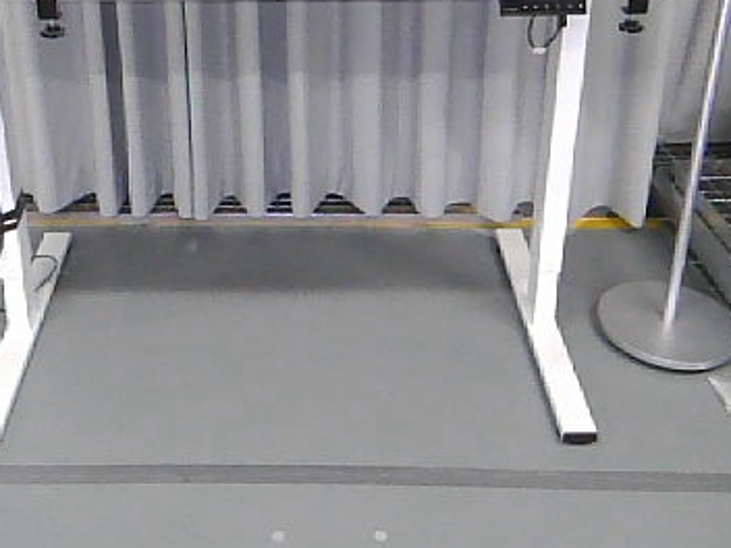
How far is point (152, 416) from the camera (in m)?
1.896
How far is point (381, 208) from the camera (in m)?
2.450
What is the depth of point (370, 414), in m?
1.898
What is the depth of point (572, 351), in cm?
204.0
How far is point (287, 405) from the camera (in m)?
1.908
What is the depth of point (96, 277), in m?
2.268
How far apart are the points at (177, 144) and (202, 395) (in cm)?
65.3
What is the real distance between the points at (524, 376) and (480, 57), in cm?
71.2
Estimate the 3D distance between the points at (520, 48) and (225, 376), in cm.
95.9
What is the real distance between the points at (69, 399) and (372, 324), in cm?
63.9
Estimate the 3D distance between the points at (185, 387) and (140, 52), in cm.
75.6
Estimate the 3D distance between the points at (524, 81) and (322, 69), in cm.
45.9
